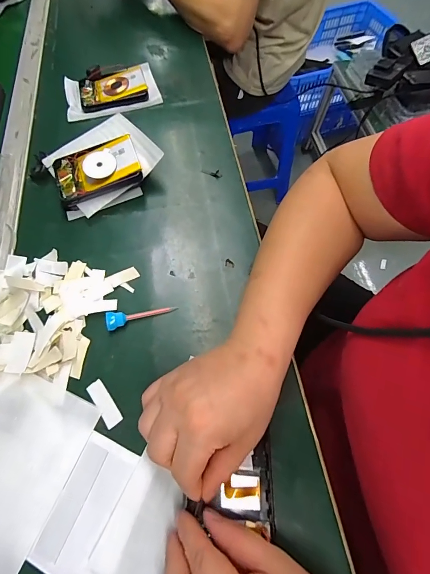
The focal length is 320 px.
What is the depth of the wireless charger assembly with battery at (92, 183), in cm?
41.5
